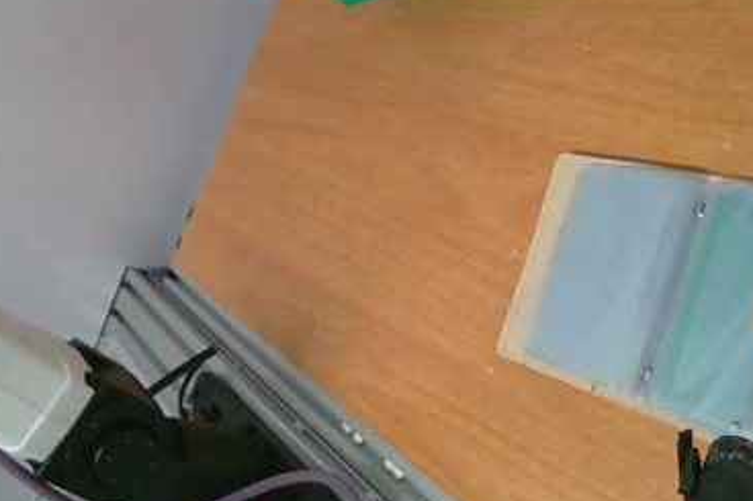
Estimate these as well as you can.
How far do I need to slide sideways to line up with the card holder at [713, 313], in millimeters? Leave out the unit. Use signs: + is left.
-156
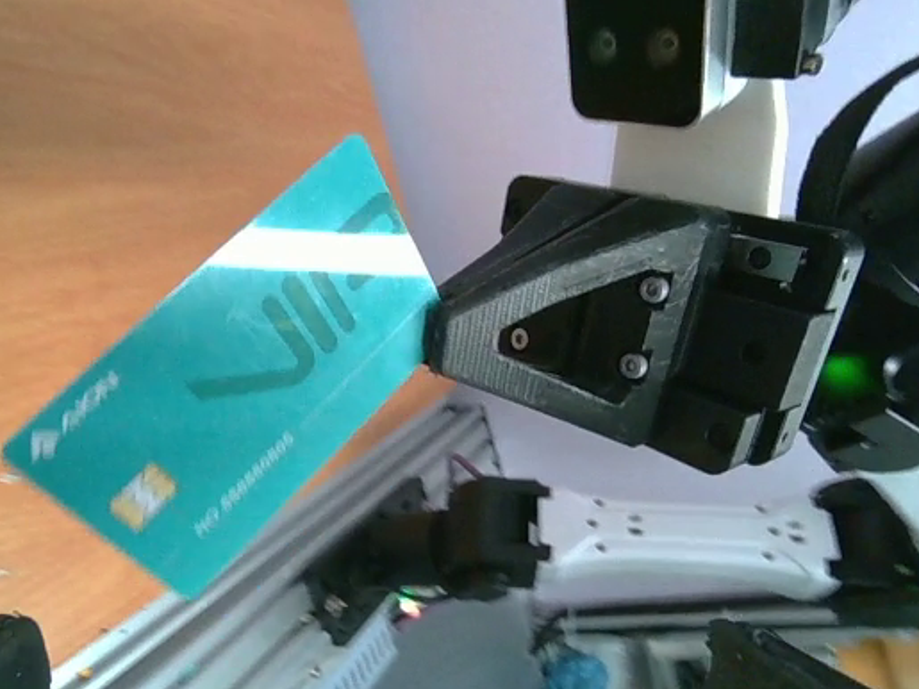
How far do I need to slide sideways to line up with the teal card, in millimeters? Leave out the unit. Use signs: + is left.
+26
